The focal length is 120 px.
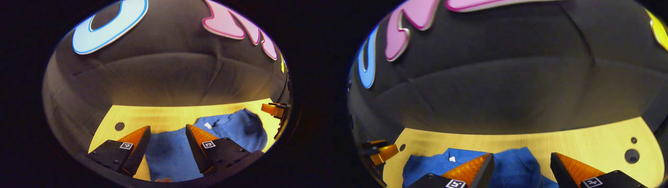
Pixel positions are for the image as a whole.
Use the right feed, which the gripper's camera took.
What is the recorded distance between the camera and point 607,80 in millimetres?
143

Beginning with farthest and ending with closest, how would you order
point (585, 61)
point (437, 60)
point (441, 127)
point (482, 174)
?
point (441, 127), point (437, 60), point (585, 61), point (482, 174)

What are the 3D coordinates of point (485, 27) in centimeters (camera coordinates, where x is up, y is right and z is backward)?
(9.9, -2.3, -13.0)

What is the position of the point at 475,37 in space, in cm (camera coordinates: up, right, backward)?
(8.9, -3.7, -14.1)

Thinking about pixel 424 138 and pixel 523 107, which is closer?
pixel 523 107

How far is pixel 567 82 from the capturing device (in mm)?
167

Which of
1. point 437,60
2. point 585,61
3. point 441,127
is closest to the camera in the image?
point 585,61

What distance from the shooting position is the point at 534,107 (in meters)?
0.22

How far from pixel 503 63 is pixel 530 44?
0.05m

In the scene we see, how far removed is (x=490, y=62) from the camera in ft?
0.54

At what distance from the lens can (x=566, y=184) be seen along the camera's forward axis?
0.199 feet

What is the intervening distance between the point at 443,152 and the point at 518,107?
0.28 meters

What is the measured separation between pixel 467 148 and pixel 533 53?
308mm

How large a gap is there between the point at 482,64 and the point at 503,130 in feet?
0.66

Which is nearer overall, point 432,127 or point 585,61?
point 585,61

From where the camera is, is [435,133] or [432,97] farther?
[435,133]

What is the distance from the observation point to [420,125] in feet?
1.22

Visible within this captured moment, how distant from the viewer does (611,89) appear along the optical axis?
0.15 metres

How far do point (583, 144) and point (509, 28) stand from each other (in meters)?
0.30

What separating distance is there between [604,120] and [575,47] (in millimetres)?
242

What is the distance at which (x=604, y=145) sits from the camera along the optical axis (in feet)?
0.56

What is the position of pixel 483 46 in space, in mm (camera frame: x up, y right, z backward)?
(75, -27, -149)

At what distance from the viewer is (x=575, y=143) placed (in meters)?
0.21
